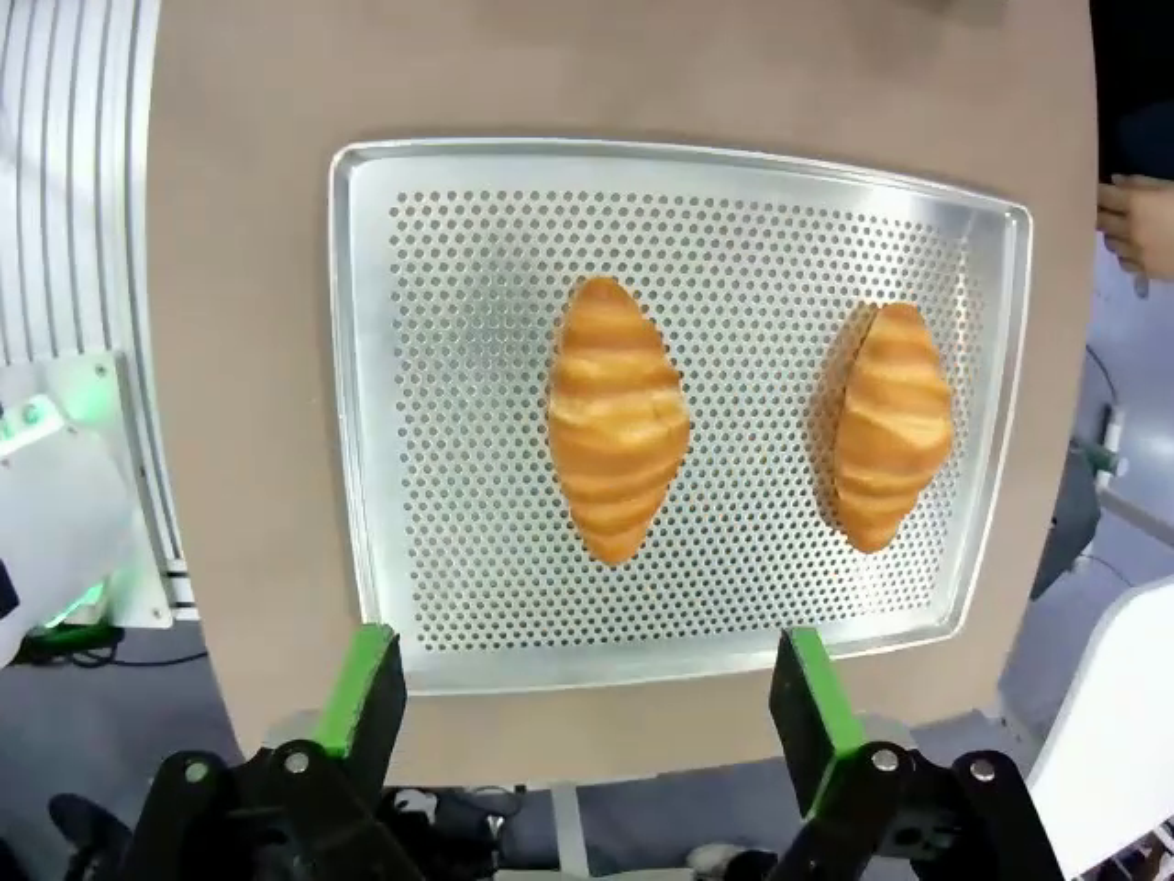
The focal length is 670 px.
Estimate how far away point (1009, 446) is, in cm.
39.6
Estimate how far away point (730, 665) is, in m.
0.403
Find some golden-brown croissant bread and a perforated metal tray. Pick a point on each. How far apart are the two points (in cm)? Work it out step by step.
Golden-brown croissant bread: pixel (617, 417), depth ~ 30.2 cm
Perforated metal tray: pixel (753, 256), depth ~ 33.2 cm
Difference in the image plane ~ 11.4 cm
Depth difference = 33.2 - 30.2 = 3.0 cm
Straight-line distance = sqrt(difference in the image plane**2 + depth difference**2) = sqrt(11.4**2 + 3.0**2) = 11.8 cm
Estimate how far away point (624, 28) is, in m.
0.287
